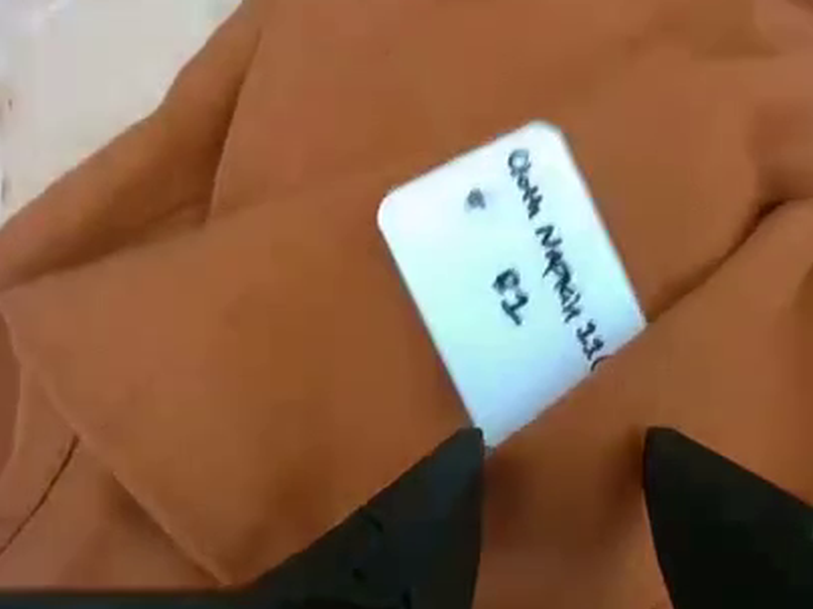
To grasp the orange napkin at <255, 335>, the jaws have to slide left.
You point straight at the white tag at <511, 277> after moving 0.3 inches to the left and 1.0 inches up.
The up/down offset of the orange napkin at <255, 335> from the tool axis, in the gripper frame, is 0.6 inches up.
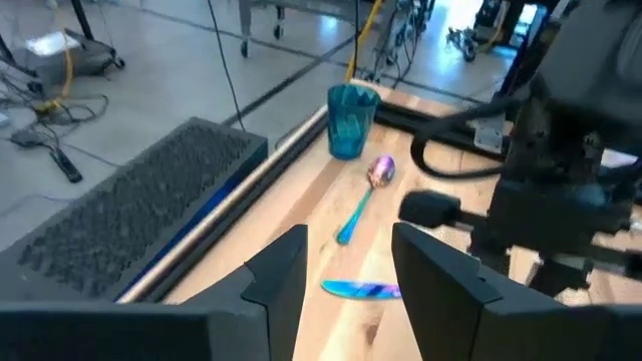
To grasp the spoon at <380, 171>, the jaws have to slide right.
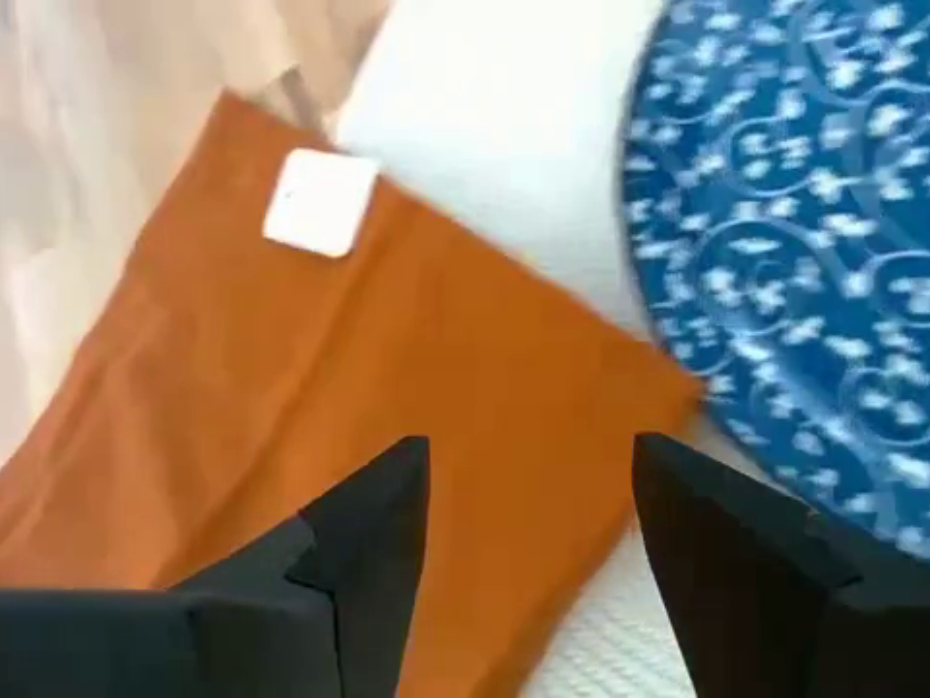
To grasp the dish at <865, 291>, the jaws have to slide right.
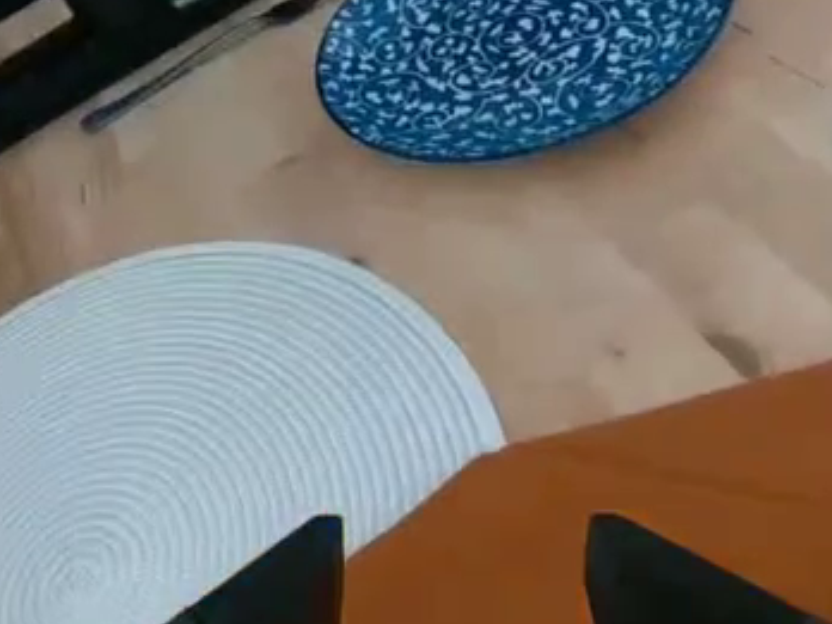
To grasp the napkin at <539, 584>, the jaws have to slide right.
